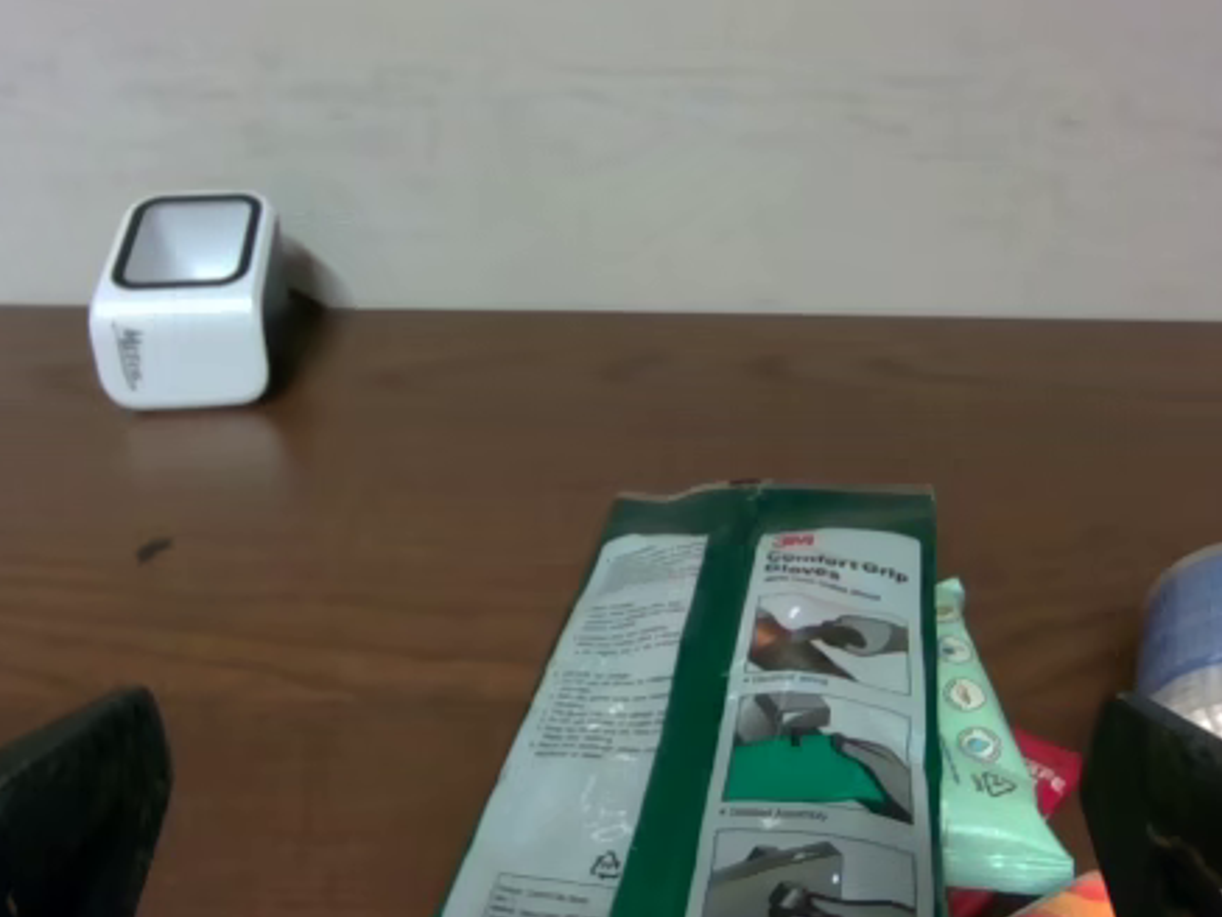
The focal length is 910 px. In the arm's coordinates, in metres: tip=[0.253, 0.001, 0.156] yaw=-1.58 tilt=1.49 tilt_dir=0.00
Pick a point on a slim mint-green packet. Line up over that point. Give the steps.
Slim mint-green packet: pixel (999, 845)
Where the gripper would land: below the image
Error right in the image ≈ 0.102 m
Error up in the image ≈ 0.098 m
Image right, in the arm's axes = (cos(yaw), sin(yaw)) = (cos(-1.58), sin(-1.58)) = (-0.009, -1.000)
Image up, in the arm's axes = (-sin(yaw), cos(yaw)) = (1.000, -0.009)
Move = error right × image right + error up × image up = 0.102 × (-0.009, -1.000) + 0.098 × (1.000, -0.009) = (0.097, -0.103) m
Target = tip + move = (0.253, 0.001) + (0.097, -0.103) = (0.350, -0.102) m
Length of the move = √(0.097² + (-0.103)²) = 0.141 m
Lined up to begin with (within 0.02 m)? 0.141 ≥ 0.02, so no
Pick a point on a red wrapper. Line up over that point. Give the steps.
Red wrapper: pixel (1055, 764)
Where the gripper would land: below the image
Error right in the image ≈ 0.136 m
Error up in the image ≈ 0.137 m
Image right, in the arm's axes = (cos(yaw), sin(yaw)) = (cos(-1.58), sin(-1.58)) = (-0.009, -1.000)
Image up, in the arm's axes = (-sin(yaw), cos(yaw)) = (1.000, -0.009)
Move = error right × image right + error up × image up = 0.136 × (-0.009, -1.000) + 0.137 × (1.000, -0.009) = (0.136, -0.137) m
Target = tip + move = (0.253, 0.001) + (0.136, -0.137) = (0.389, -0.136) m
Length of the move = √(0.136² + (-0.137)²) = 0.193 m
Lined up to begin with (within 0.02 m)? 0.193 ≥ 0.02, so no
